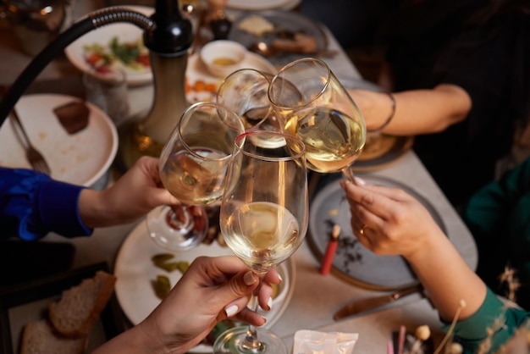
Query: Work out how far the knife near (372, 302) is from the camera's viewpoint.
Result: Maybe 134.3 cm.
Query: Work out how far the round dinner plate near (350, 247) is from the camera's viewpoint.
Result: Maybe 143.8 cm.
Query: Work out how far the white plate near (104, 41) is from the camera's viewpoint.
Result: Maybe 179.0 cm.
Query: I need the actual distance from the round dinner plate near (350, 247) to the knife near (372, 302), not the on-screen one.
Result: My estimate is 13.5 cm.
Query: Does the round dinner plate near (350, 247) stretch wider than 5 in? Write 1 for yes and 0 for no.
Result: 1
